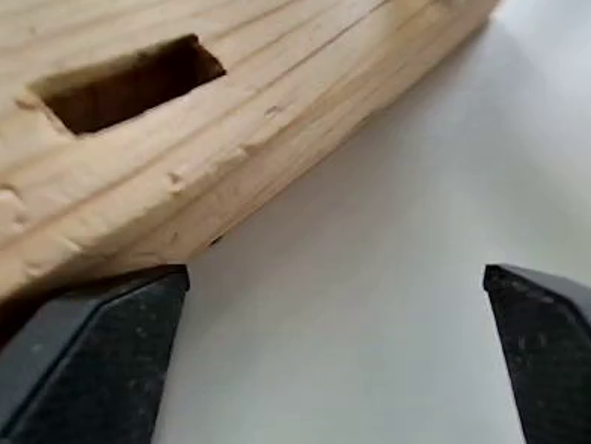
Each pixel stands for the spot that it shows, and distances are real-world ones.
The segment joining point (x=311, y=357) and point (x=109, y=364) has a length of 4.1 cm.
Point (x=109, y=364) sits 7.2 cm from the camera.
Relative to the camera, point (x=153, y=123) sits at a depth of 9.2 cm.
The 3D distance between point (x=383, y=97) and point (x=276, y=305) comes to 8.0 cm.
